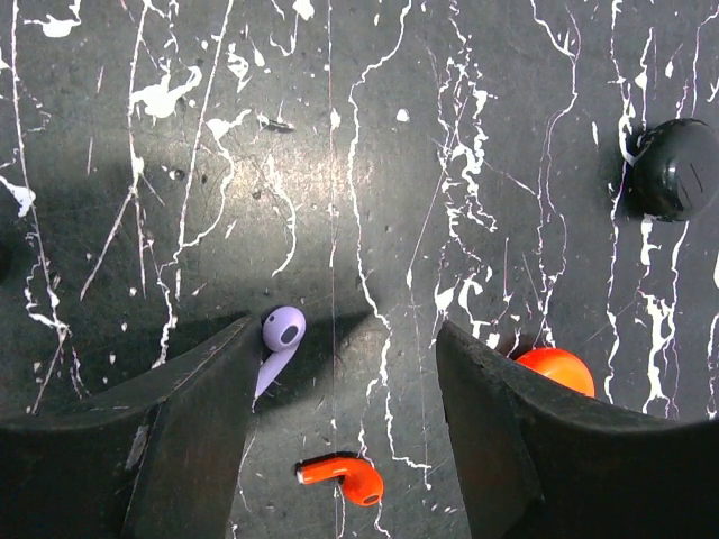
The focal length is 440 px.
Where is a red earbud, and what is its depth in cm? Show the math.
Location: (363, 485)
Edges: (308, 463), (383, 490)
Size in the image = sqrt((383 - 308)**2 + (490 - 463)**2) = 80 px
Actual size ~ 3.0 cm
Depth = focal length * actual size / size in the image = 440 * 3.0 / 80 = 16.5 cm
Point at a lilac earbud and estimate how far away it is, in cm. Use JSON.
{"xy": [283, 328], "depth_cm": 14.8}
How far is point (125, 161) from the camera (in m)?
0.129
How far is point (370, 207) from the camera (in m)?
0.163
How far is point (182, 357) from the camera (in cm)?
10.5
